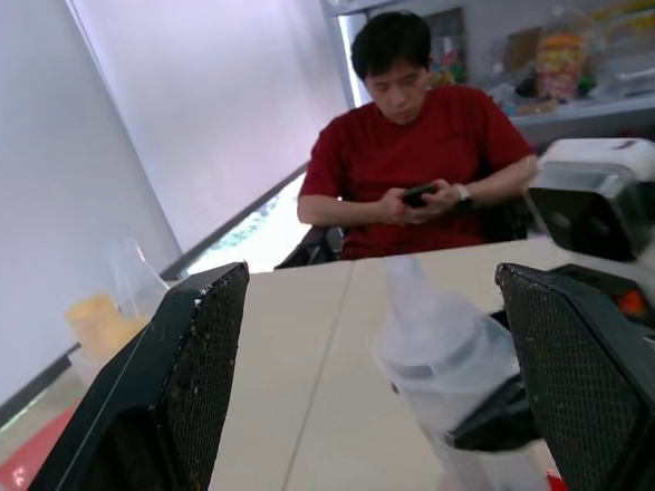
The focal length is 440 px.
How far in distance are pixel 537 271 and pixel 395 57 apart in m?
0.99

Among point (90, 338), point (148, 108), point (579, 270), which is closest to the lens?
point (579, 270)

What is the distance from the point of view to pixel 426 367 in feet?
0.47

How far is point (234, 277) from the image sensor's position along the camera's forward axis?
0.305 feet

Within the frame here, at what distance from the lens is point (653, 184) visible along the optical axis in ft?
0.51

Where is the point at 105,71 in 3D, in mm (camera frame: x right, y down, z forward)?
(-447, -350, 881)

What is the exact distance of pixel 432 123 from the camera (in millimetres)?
1104

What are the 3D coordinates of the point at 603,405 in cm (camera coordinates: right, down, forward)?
(4.2, 2.5, 6.6)

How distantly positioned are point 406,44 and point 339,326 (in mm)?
708

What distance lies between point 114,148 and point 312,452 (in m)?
0.75

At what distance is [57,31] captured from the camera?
790 mm

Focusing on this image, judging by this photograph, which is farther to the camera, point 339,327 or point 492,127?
point 492,127

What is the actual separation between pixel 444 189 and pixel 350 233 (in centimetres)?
28.6

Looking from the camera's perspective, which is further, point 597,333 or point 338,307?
point 338,307

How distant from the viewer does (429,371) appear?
0.14 m

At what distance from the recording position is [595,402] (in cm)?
6.8

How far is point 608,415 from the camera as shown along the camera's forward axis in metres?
0.07

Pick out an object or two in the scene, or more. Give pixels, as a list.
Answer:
- person (410,163)
